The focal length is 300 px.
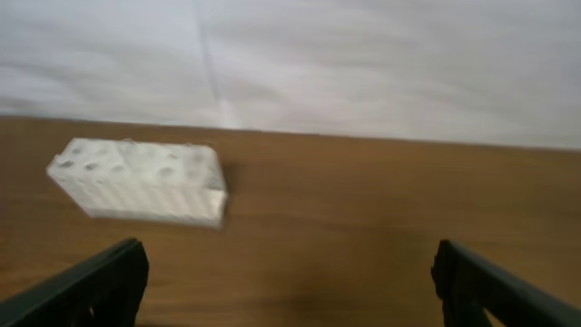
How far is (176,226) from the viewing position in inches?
14.84

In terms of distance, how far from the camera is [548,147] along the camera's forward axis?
46.3 centimetres

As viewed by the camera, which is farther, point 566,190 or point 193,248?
point 566,190

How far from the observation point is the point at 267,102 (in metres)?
0.451

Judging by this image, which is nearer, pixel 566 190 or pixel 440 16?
pixel 440 16

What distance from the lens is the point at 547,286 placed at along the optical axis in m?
0.326

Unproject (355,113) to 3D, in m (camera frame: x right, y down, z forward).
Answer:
(0.098, -0.082, 0.452)

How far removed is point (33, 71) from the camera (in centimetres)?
44.5

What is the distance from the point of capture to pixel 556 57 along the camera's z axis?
1.169ft

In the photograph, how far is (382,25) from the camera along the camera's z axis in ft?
1.156

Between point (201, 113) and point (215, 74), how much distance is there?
0.254 feet

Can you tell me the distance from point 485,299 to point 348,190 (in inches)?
13.73

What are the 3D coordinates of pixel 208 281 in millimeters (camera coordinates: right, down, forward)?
(-92, 128, 331)

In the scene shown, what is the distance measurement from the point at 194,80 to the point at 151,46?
0.228 feet

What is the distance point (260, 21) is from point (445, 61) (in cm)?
23.9

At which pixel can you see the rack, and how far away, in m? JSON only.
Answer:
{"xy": [136, 182], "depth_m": 0.320}

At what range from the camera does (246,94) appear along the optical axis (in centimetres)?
44.3

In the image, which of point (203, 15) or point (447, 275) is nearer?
point (447, 275)
